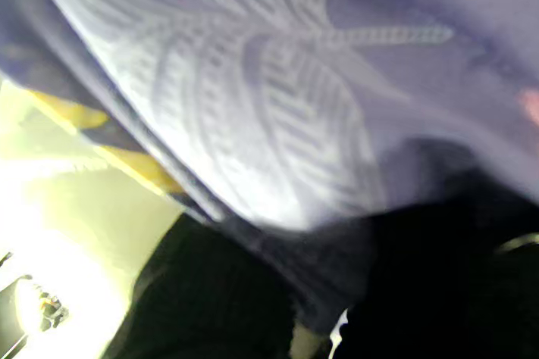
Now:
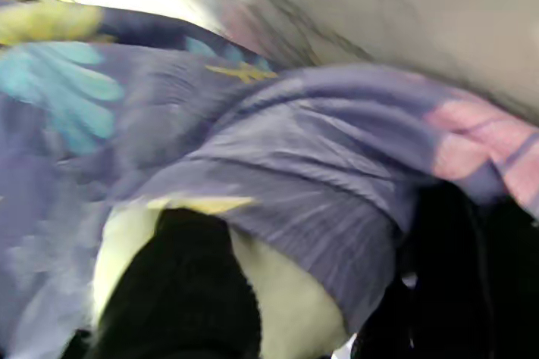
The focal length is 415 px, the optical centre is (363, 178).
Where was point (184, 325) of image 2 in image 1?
on the gripper
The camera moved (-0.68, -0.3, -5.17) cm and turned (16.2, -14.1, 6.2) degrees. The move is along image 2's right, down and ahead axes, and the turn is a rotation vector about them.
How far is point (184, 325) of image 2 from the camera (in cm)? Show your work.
In image 1: it moves with the camera, so can't triangulate
Depth: about 6.1 cm
